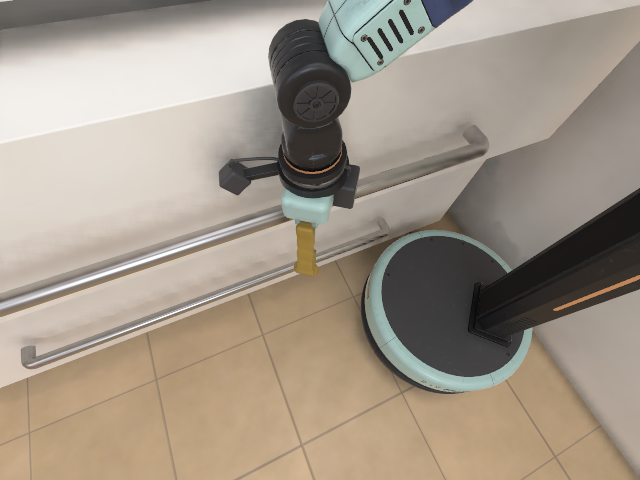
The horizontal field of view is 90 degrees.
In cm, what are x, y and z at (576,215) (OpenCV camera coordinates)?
(61.1, -5.8, 76.5)

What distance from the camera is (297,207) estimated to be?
0.305 metres

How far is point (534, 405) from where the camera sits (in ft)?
2.969

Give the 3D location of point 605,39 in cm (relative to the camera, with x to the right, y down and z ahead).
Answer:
(39.9, -28.0, 44.9)

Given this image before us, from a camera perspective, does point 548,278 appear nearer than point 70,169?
No

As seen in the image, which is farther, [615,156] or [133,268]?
[615,156]

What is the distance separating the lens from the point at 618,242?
44.6cm

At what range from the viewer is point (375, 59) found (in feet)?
0.661

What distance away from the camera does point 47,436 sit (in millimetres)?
789

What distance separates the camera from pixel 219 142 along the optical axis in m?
0.319

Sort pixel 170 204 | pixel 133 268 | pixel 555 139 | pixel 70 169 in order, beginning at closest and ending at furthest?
pixel 70 169 → pixel 133 268 → pixel 170 204 → pixel 555 139

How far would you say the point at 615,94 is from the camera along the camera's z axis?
2.036ft

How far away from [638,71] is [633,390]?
721 millimetres

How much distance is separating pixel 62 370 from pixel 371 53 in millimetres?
1083

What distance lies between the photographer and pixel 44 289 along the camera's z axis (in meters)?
0.306

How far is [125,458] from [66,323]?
0.388 meters

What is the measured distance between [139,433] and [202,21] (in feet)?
3.010

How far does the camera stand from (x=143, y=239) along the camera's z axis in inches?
15.60

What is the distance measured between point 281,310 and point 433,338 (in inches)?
17.41

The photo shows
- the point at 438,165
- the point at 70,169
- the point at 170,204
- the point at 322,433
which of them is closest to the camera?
the point at 70,169

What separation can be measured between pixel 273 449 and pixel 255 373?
188 millimetres

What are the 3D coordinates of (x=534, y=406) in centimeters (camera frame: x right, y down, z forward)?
(60.4, 46.9, 90.4)

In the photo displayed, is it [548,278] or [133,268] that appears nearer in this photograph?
[133,268]
